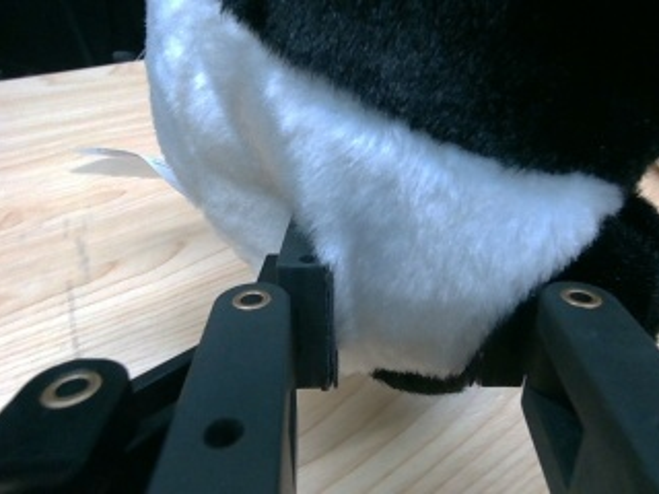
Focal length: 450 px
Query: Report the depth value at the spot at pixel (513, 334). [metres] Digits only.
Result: 0.084
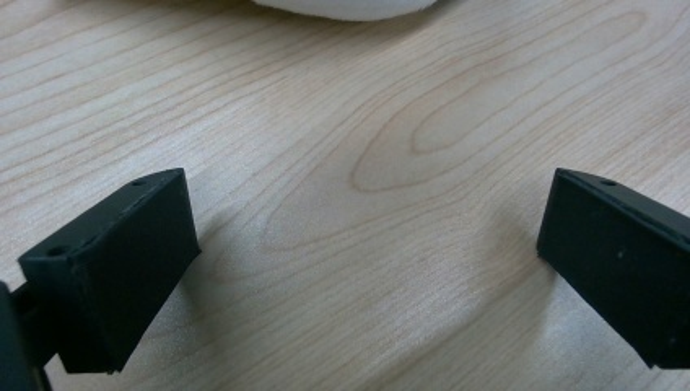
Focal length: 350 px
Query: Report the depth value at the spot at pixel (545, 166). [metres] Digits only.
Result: 0.107
